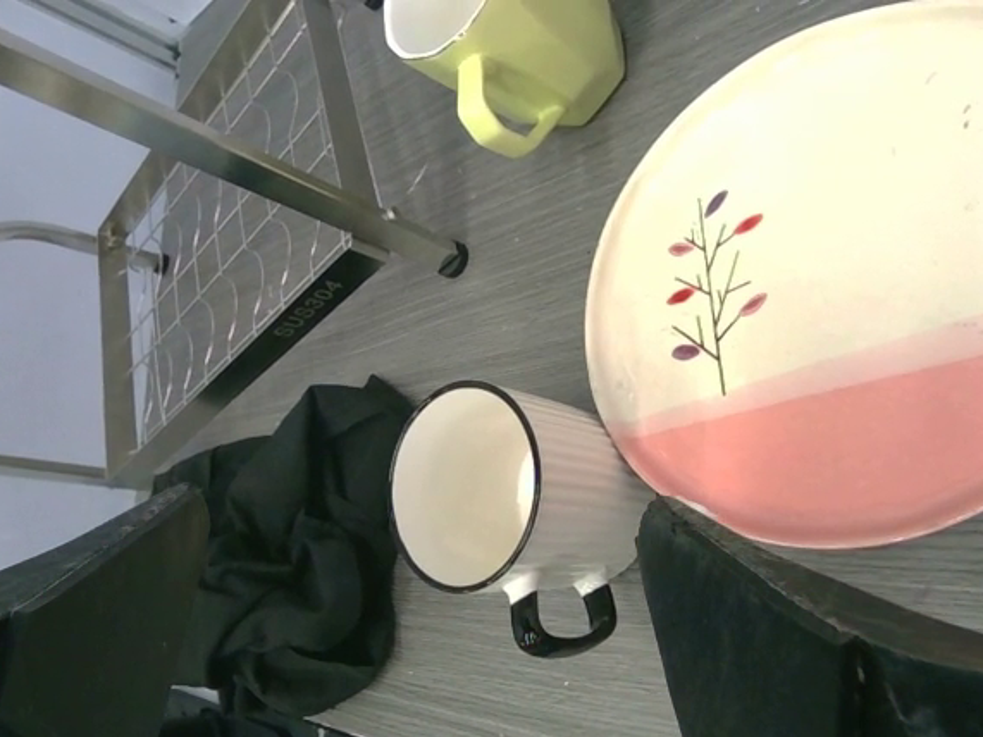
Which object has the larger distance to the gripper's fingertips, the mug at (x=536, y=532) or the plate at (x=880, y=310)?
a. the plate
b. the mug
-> a
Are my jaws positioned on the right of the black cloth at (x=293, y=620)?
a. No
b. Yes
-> b
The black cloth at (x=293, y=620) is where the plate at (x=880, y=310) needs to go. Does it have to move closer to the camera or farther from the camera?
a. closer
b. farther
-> b
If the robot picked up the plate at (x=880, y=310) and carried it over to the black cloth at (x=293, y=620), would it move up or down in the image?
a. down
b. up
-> a
